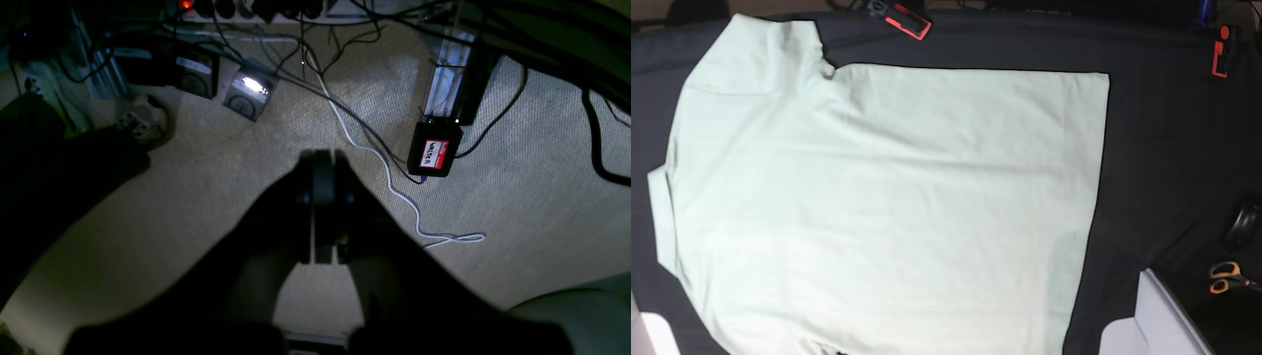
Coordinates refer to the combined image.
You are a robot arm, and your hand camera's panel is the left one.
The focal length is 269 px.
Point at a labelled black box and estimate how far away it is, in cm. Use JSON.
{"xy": [433, 154], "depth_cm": 61.0}
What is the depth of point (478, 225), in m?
0.76
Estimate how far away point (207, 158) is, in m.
0.78
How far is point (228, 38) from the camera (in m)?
0.59
